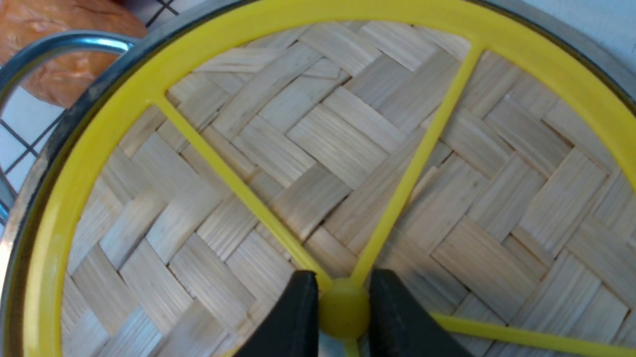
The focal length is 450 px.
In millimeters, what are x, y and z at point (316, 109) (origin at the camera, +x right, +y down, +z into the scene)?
(-4, -28, 161)

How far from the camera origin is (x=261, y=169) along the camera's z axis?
0.507 feet

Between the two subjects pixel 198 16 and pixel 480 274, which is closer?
pixel 480 274

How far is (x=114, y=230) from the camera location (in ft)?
0.504

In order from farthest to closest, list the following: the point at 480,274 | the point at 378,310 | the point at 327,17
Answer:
the point at 327,17 > the point at 480,274 > the point at 378,310

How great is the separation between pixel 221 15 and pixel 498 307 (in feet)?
0.474

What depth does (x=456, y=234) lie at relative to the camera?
138mm

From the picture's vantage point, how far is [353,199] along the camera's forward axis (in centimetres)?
14.7

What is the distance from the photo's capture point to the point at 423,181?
146mm

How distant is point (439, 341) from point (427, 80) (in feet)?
0.341

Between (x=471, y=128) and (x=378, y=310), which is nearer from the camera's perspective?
(x=378, y=310)

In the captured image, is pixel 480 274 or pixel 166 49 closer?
pixel 480 274

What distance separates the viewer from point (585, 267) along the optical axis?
5.01 inches

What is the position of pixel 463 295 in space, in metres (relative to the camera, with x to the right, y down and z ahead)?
(0.039, 0.031, 0.130)

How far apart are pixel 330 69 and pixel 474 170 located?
0.207 ft

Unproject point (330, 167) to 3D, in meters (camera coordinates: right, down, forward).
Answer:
(0.001, -0.007, 0.152)

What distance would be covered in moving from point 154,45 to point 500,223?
0.477 ft

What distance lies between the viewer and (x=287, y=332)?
84 mm

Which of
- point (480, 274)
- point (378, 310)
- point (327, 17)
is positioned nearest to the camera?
point (378, 310)

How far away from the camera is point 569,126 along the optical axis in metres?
0.146

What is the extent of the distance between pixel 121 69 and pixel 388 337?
0.485 ft

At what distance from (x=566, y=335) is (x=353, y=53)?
0.114 meters

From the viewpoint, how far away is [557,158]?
142 mm
